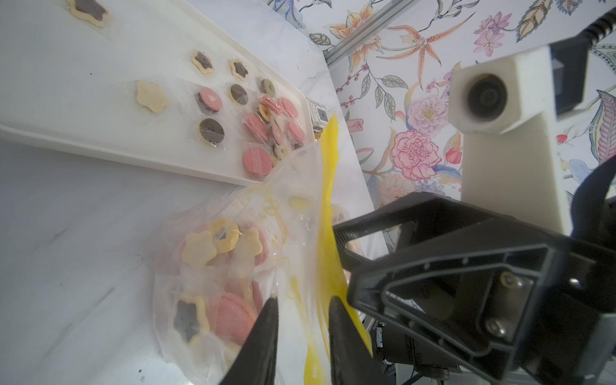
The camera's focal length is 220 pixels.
depth of the spot at pixel (305, 101)
Answer in m. Reply in plain English.
=> 0.475m.
Find the distance between the spot at pixel (512, 360) and the camera. Answer in m. Reply in plain English.
=> The depth is 0.086m.
Distance of the spot at pixel (66, 70) from the lens (m)? Reply in plain English.
=> The spot at pixel (66, 70) sits about 0.180m away.
